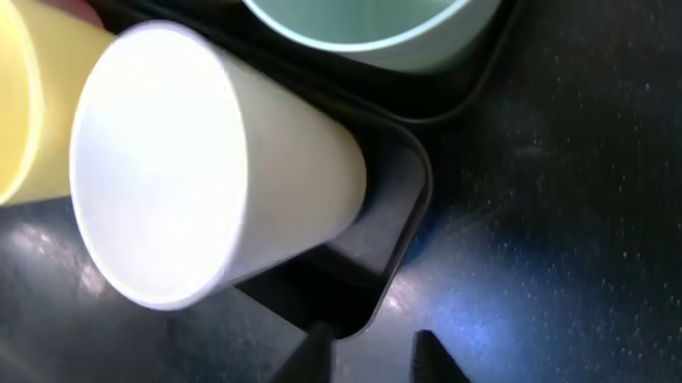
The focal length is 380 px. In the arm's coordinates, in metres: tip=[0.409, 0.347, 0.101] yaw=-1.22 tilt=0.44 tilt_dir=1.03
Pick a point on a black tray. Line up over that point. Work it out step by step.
Black tray: at (391, 234)
Going straight down, the gripper lands at: (428, 259)
Error right in the image ≈ -0.017 m
Error up in the image ≈ 0.012 m
Image right, in the arm's axes = (cos(yaw), sin(yaw)) = (cos(-1.22), sin(-1.22)) = (0.344, -0.939)
Image up, in the arm's axes = (-sin(yaw), cos(yaw)) = (0.939, 0.344)
Move = error right * image right + error up * image up = -0.017 * (0.344, -0.939) + 0.012 * (0.939, 0.344) = (0.005, 0.020) m
Goal = tip + move = (0.409, 0.347) + (0.005, 0.020) = (0.414, 0.367) m
Distance to move = sqrt(0.005^2 + 0.020^2) = 0.021 m
Lined up before moving (within 0.02 m)? 0.021 >= 0.02, so no
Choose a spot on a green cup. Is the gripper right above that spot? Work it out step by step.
Green cup: at (363, 23)
Going straight down, the gripper lands at: (428, 259)
Error right in the image ≈ -0.032 m
Error up in the image ≈ 0.107 m
Image right, in the arm's axes = (cos(yaw), sin(yaw)) = (cos(-1.22), sin(-1.22)) = (0.344, -0.939)
Image up, in the arm's axes = (-sin(yaw), cos(yaw)) = (0.939, 0.344)
Move = error right * image right + error up * image up = -0.032 * (0.344, -0.939) + 0.107 * (0.939, 0.344) = (0.089, 0.067) m
Goal = tip + move = (0.409, 0.347) + (0.089, 0.067) = (0.498, 0.414) m
Distance to move = sqrt(0.089^2 + 0.067^2) = 0.111 m
Lined up (within 0.02 m)? 0.111 >= 0.02, so no
